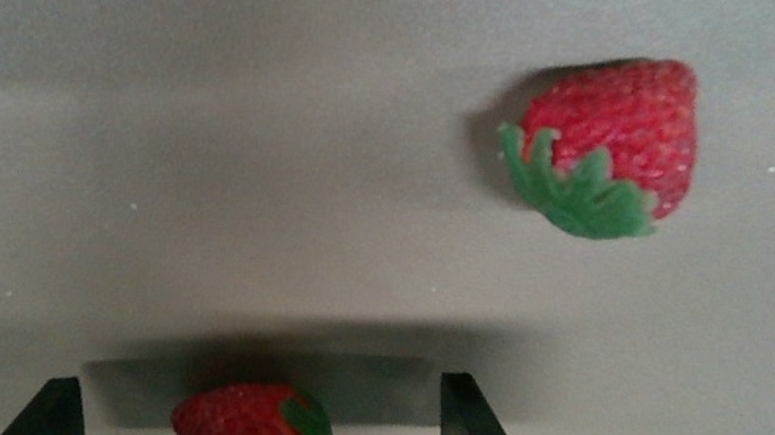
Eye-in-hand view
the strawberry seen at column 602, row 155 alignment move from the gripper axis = 59 mm to the right, 69 mm up
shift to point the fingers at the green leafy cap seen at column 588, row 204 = 58 mm to the right, 60 mm up
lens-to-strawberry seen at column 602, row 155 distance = 99 mm
